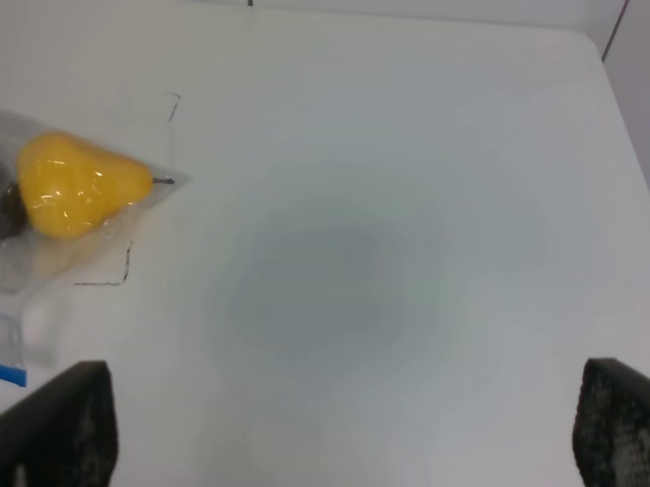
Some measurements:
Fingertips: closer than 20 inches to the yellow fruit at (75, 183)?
yes
